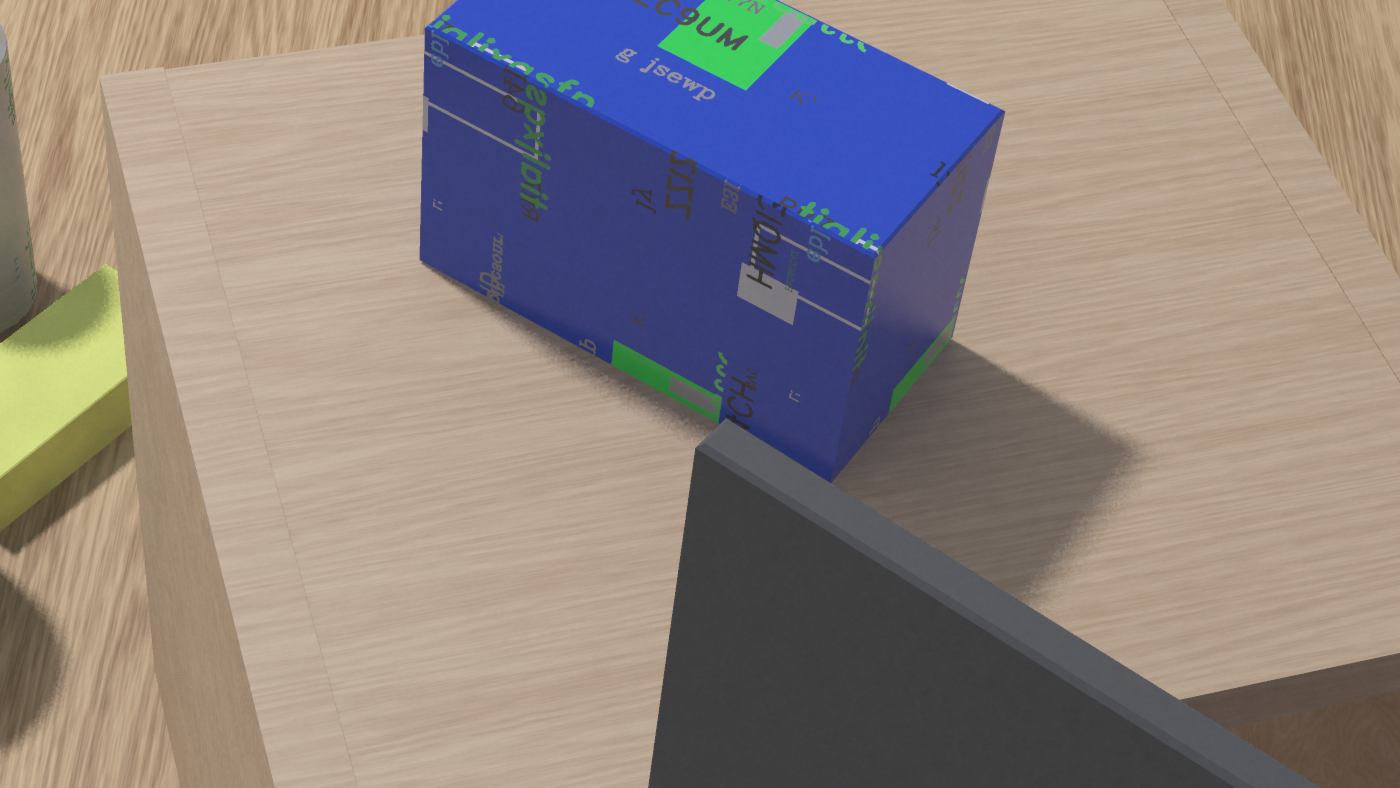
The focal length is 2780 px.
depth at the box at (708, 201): 652mm
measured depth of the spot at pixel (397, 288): 724mm
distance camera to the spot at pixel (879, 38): 808mm
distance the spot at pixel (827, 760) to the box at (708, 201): 226mm
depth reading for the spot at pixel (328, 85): 773mm
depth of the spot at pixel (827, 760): 452mm
